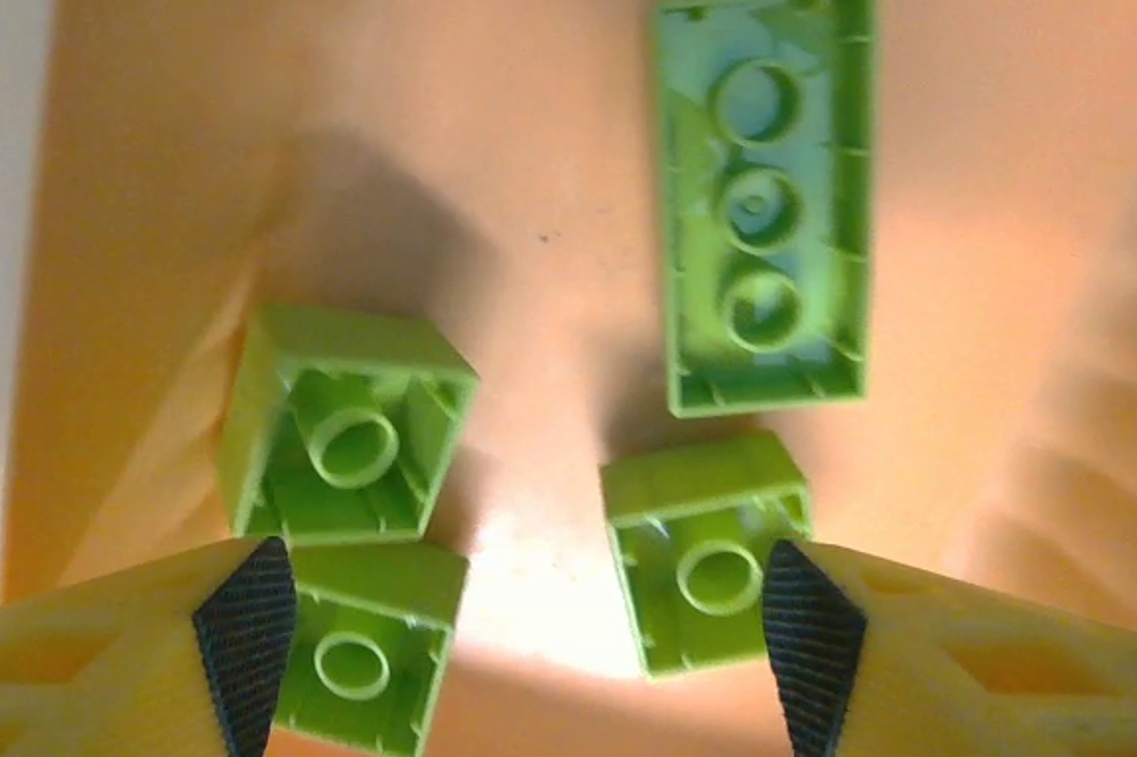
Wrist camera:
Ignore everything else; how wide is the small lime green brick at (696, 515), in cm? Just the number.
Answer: 3.1
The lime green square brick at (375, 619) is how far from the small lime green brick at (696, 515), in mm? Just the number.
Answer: 58
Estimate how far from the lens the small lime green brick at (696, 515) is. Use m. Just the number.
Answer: 0.125
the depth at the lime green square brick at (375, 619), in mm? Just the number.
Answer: 132
